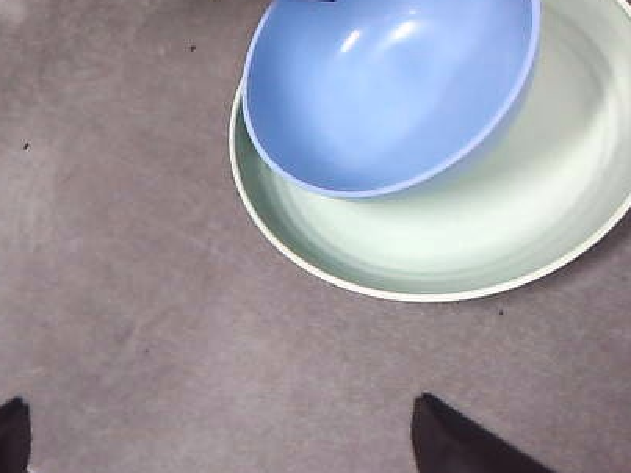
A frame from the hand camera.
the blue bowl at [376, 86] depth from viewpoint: 36.6 cm
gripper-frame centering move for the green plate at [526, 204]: 14.3 cm to the right; 2.8 cm down
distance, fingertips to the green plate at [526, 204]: 25.8 cm
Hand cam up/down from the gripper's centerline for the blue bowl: Up
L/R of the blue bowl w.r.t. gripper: Right
